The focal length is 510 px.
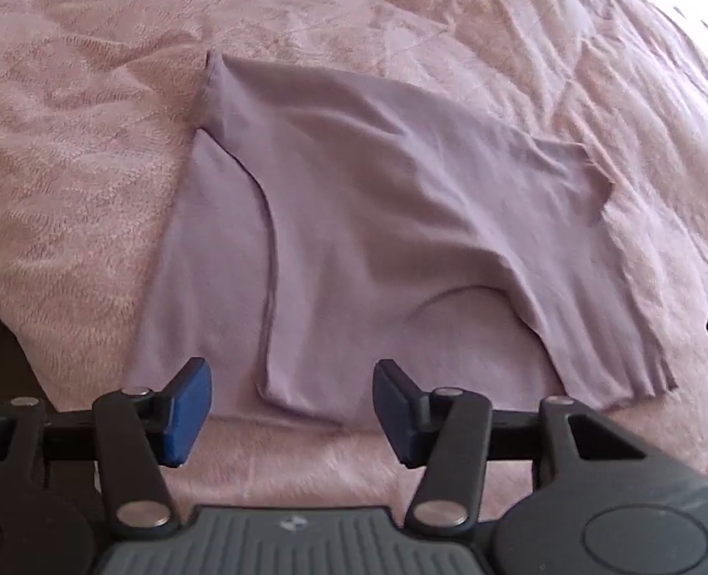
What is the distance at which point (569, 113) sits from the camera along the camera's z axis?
0.47m

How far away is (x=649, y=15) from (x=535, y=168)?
496 millimetres

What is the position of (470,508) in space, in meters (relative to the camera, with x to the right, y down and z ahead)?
(0.017, 0.031, 0.066)

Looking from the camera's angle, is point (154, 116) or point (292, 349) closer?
point (292, 349)

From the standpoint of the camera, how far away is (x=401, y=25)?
0.44m

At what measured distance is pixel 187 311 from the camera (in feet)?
0.87

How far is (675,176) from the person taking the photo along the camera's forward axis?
19.06 inches

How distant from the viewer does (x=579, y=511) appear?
0.06m

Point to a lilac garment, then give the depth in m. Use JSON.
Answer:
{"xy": [376, 237], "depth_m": 0.325}

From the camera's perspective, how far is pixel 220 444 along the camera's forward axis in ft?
0.83

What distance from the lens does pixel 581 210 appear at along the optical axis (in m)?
0.41

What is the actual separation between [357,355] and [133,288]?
5.13 inches

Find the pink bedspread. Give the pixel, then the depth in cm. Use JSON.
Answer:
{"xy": [36, 142], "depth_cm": 27.9}

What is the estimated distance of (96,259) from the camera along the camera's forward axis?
262mm

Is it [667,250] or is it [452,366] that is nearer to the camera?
[452,366]

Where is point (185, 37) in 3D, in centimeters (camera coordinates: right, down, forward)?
(-13.0, -19.7, 35.3)

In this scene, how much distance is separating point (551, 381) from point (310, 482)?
6.87 inches

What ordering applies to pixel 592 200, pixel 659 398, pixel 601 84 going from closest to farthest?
pixel 659 398, pixel 592 200, pixel 601 84

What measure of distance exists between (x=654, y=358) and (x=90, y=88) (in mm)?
483
